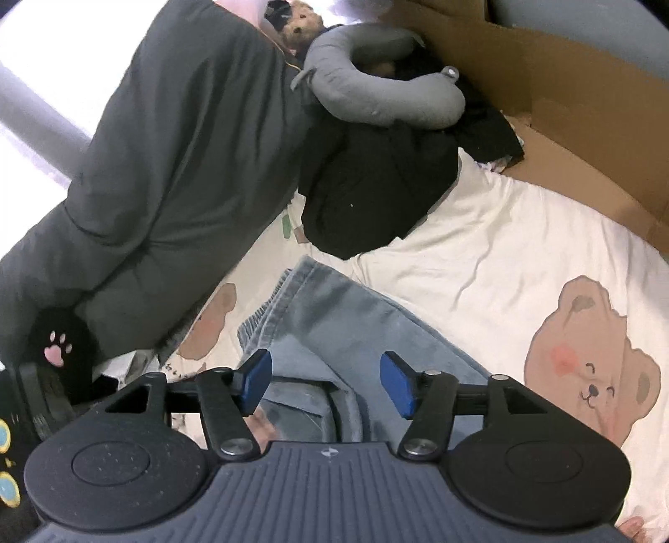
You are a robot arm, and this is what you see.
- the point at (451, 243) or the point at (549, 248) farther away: the point at (451, 243)
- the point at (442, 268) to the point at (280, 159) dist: 334mm
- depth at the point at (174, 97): 400mm
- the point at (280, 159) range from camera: 517mm
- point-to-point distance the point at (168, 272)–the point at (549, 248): 661mm
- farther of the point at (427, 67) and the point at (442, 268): the point at (427, 67)
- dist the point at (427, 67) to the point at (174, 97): 467mm
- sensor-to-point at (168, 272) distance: 565mm
